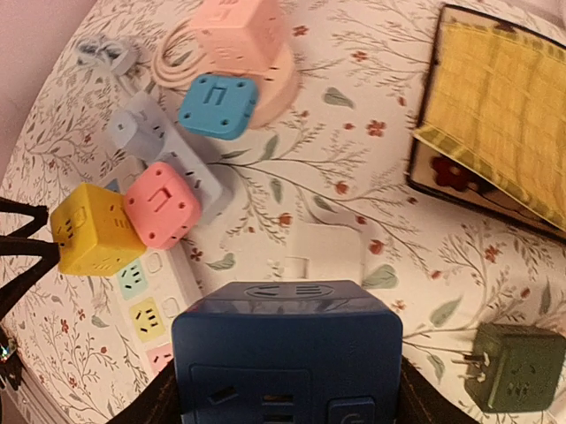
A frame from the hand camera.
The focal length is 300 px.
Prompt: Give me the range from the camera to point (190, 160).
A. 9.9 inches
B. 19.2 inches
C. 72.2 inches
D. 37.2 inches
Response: A. 9.9 inches

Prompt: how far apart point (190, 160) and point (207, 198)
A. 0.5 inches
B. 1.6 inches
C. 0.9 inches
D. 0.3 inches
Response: B. 1.6 inches

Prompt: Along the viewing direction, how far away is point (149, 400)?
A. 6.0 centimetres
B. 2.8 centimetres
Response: A. 6.0 centimetres

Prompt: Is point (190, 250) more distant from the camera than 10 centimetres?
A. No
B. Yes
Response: B. Yes

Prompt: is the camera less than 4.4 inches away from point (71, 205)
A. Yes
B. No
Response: B. No

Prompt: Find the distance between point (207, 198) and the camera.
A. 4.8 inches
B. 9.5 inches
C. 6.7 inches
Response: B. 9.5 inches

